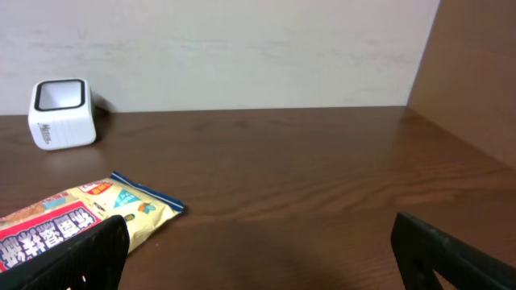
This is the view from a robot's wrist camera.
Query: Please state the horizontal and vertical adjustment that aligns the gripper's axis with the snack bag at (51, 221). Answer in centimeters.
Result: You'd move 20.4 centimeters to the left and 10.6 centimeters down.
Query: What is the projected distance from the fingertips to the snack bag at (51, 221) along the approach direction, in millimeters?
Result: Close to 129 millimeters.
